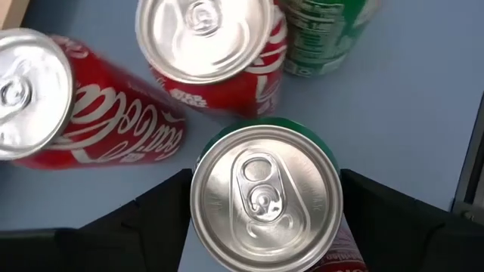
How far off are the gripper fingertips from the green can at <264, 199>? Answer in centimetres. Just the number. 1.9
